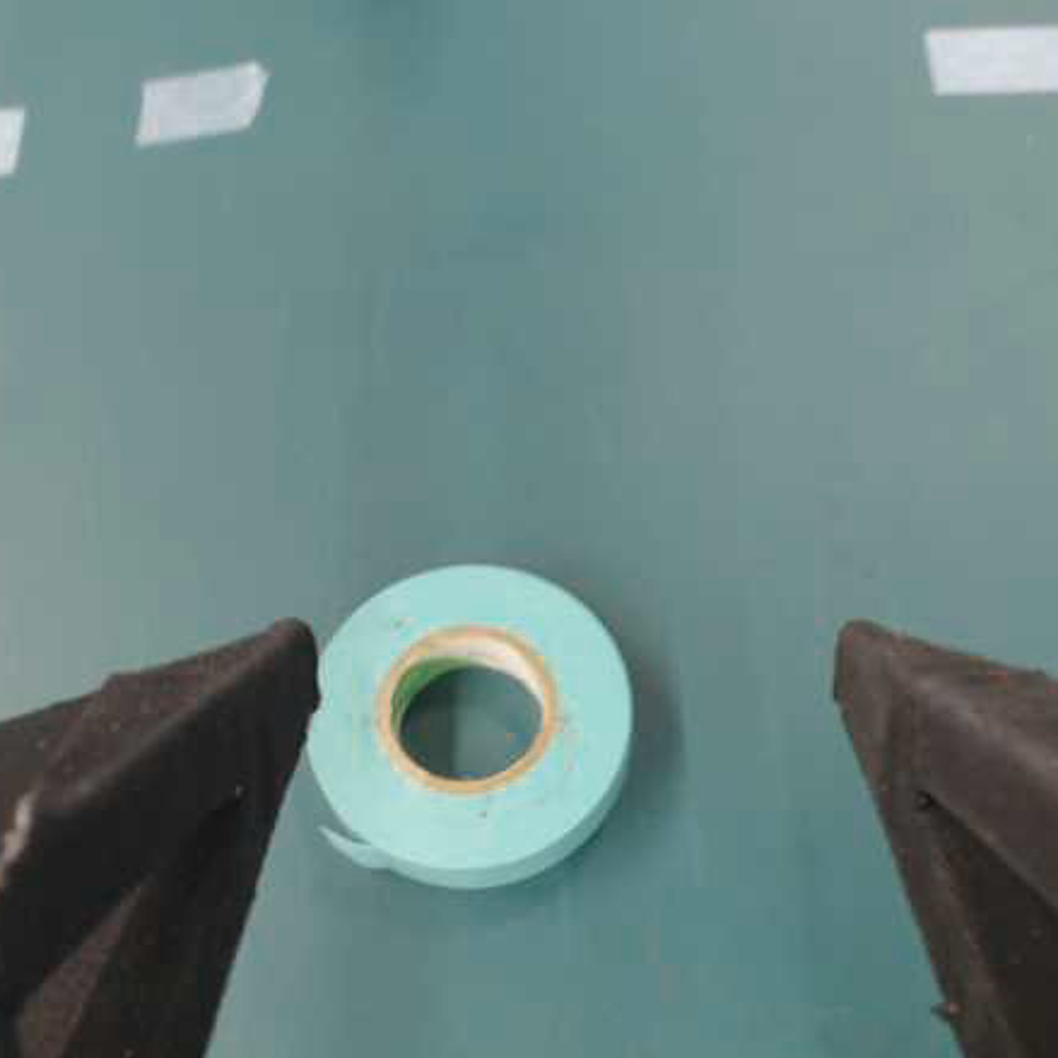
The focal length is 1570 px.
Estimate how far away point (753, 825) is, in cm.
25.7
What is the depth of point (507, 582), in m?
0.265
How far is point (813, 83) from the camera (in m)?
0.328
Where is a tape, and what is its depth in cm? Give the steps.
Location: (451, 832)
Edges: (445, 884), (497, 570)
Size in pixels = sqrt((497 - 445)^2 + (884 - 570)^2) = 318 px
Real size ≈ 5.4 cm
Depth = focal length * real size / size in pixels = 1570 * 5.4 / 318 = 26.7 cm
